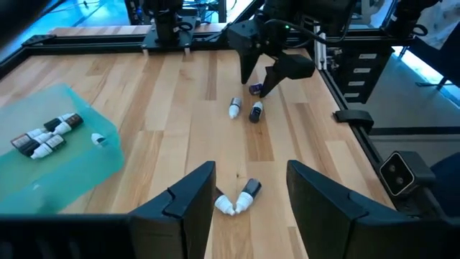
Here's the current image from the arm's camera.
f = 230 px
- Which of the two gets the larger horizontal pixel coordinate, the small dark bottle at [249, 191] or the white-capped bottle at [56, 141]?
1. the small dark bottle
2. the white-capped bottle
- 1. the small dark bottle
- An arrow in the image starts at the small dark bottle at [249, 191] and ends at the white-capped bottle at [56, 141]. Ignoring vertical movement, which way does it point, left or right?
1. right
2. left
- 2. left
